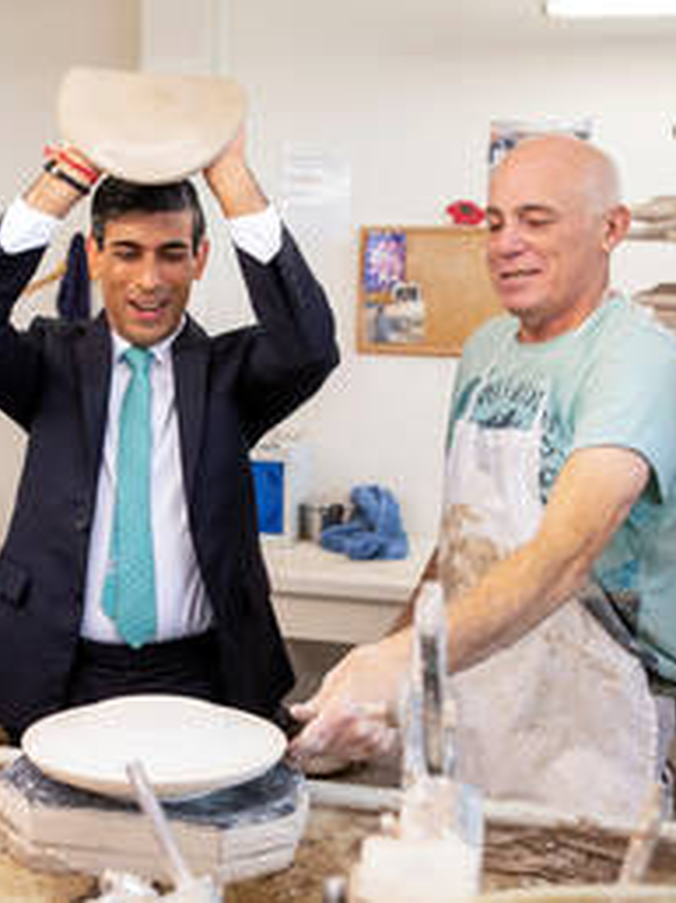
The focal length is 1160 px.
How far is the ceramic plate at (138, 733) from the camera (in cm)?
130.8
